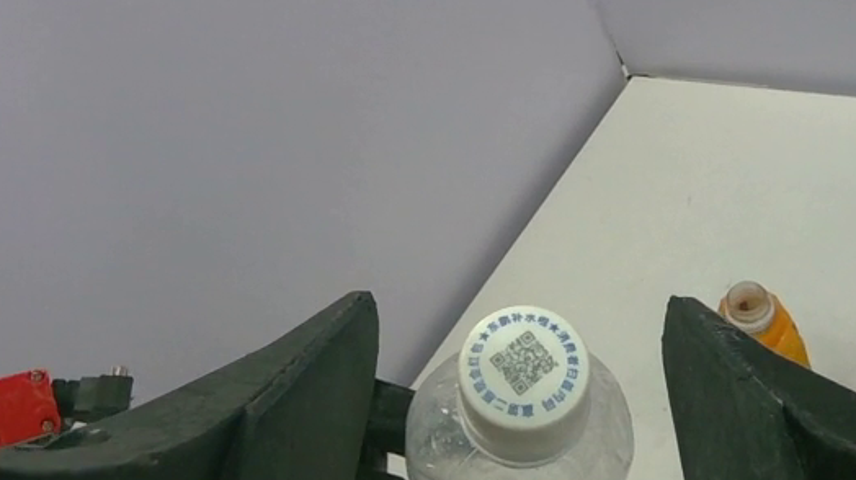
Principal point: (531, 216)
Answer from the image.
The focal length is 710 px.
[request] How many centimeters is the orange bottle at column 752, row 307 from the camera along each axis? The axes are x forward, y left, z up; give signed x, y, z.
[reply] 45.9, -14.2, -5.9
